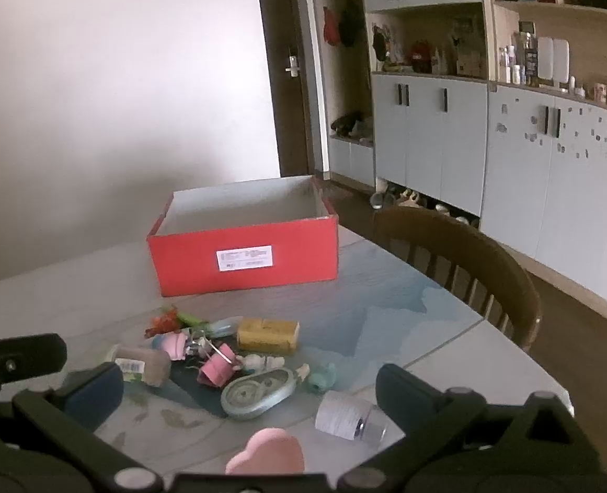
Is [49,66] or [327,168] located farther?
[327,168]

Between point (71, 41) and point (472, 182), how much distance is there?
2.107 m

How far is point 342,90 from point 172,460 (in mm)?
3279

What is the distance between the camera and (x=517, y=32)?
1.755 m

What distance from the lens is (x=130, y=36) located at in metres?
1.126

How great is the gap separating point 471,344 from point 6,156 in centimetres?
142.8

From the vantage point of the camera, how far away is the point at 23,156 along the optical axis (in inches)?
42.11

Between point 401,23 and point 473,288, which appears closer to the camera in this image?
point 473,288

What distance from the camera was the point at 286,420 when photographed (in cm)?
36.1

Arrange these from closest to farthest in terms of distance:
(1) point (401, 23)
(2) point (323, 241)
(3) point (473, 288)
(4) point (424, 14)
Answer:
1. (2) point (323, 241)
2. (3) point (473, 288)
3. (4) point (424, 14)
4. (1) point (401, 23)

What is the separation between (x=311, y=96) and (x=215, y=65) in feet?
6.467

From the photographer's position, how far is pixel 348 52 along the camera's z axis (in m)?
3.018

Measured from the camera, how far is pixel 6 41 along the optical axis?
88.6 centimetres

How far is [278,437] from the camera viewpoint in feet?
1.053

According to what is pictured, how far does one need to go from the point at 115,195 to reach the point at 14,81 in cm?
58.5

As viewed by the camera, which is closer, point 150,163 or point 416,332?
point 416,332

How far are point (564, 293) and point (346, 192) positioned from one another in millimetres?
1892

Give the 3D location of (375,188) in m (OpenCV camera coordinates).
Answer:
(0.564, -0.447, 2.974)

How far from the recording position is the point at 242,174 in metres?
1.552

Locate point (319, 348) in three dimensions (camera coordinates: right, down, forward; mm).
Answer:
(21, 122, 459)

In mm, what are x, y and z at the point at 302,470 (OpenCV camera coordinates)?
(4, 186, 288)

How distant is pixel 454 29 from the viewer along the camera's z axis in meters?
2.158

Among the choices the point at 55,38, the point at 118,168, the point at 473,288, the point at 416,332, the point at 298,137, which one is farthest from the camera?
the point at 298,137
